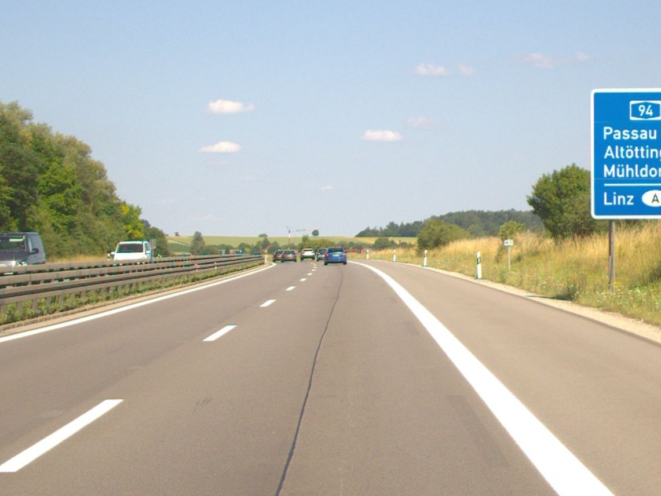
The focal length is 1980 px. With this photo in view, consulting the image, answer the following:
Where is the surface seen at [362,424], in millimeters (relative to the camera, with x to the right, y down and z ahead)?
(259, 1404, 15907)

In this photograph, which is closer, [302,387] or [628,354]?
[302,387]

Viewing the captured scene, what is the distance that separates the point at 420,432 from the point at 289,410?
238 cm

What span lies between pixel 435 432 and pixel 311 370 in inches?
282

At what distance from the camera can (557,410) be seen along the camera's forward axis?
16.9m

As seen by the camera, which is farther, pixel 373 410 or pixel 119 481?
pixel 373 410

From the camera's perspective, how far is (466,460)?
1351 centimetres

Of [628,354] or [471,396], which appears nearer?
[471,396]

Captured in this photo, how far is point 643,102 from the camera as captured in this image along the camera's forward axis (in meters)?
46.2

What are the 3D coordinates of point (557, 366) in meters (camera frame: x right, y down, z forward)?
(2.55, 1.33, 22.32)

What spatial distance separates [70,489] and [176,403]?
20.1 feet

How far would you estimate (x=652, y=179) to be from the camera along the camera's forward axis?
4622cm

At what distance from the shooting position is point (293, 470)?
506 inches

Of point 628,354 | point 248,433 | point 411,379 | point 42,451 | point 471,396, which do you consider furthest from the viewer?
point 628,354

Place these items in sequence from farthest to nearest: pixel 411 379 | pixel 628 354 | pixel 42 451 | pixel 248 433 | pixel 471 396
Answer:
pixel 628 354 > pixel 411 379 > pixel 471 396 > pixel 248 433 > pixel 42 451

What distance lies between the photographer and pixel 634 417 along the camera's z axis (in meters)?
16.2

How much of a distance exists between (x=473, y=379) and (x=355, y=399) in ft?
8.02

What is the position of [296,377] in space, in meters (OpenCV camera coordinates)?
(-0.37, 1.38, 21.28)

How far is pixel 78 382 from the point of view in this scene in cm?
2082

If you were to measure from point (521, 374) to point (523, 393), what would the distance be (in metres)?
2.35

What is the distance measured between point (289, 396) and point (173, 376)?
3.20 m

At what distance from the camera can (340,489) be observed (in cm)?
1195

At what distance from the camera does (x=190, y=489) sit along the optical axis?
1200 cm
